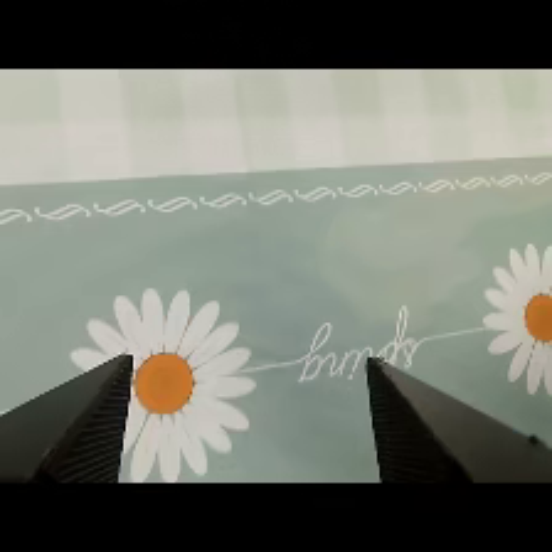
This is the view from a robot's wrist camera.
Question: how far apart the surface at (269, 235) and the surface at (395, 272)
A. 102mm
B. 168mm
Answer: A

Question: Which is nearer in depth, the surface at (328, 225) or the surface at (35, 156)?
A. the surface at (35, 156)
B. the surface at (328, 225)
Answer: A

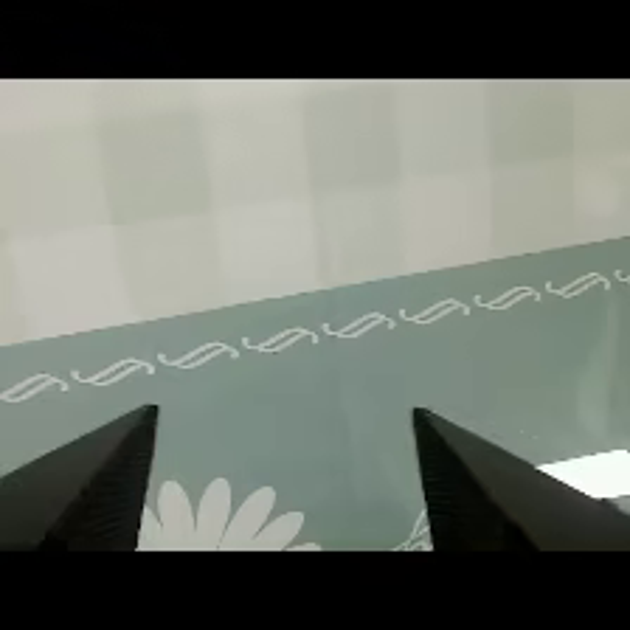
Question: how far apart the surface at (611, 434) and the surface at (293, 139)
A. 215mm
B. 385mm
Answer: A

Question: Which is nearer in depth, the surface at (611, 434) or the surface at (232, 327)?
A. the surface at (611, 434)
B. the surface at (232, 327)
Answer: B

